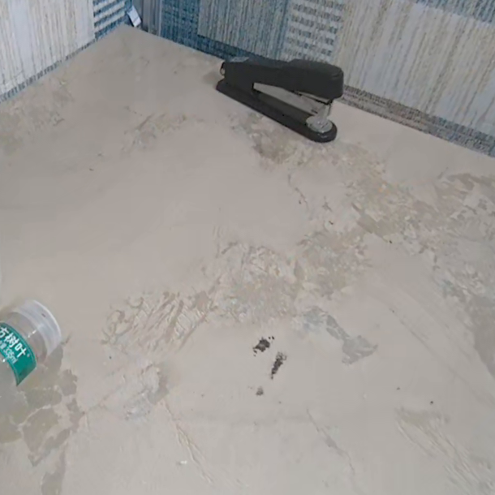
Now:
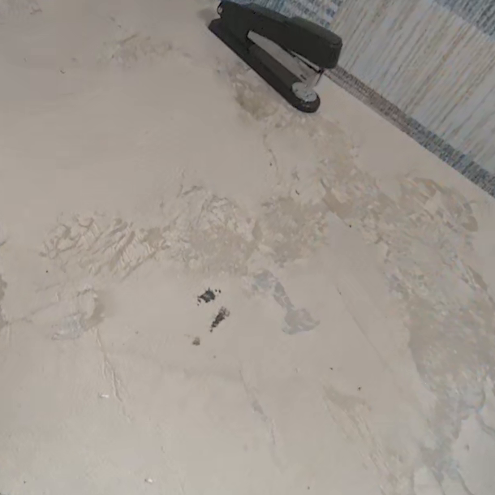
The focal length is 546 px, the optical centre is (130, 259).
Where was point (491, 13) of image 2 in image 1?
[484, 2]
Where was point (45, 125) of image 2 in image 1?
[86, 223]
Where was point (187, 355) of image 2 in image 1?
[253, 406]
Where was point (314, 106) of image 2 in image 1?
[331, 135]
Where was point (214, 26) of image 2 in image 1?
[221, 86]
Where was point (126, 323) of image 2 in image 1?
[190, 389]
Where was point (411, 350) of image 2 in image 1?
[479, 352]
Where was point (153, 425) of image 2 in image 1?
[233, 481]
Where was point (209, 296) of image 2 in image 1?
[264, 345]
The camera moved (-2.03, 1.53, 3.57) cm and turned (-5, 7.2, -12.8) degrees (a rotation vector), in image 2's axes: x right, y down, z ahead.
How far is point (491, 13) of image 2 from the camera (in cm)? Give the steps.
Same point in image 1: (484, 2)
Lens distortion: small, but non-square pixels can throw off triangulation
Estimated depth ≈ 54.7 cm
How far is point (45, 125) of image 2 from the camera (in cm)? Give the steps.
Same point in image 1: (86, 223)
Lens distortion: small, but non-square pixels can throw off triangulation
Estimated depth ≈ 46.0 cm
